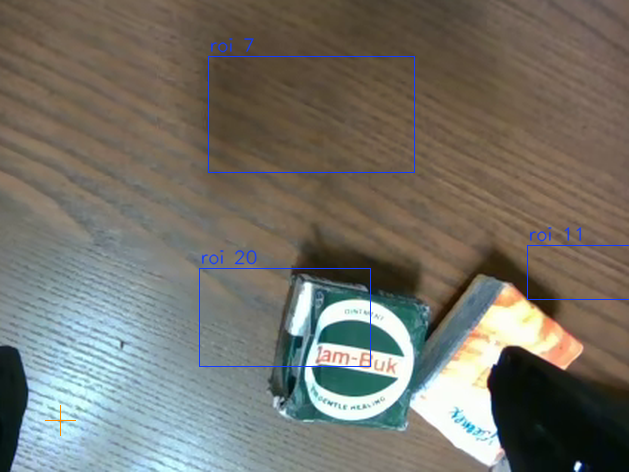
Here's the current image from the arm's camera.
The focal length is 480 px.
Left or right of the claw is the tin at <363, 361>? right
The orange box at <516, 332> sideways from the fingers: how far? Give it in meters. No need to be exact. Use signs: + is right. 0.12
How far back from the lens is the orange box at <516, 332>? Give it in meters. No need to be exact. 0.22
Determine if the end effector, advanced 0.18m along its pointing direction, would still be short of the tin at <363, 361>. No.
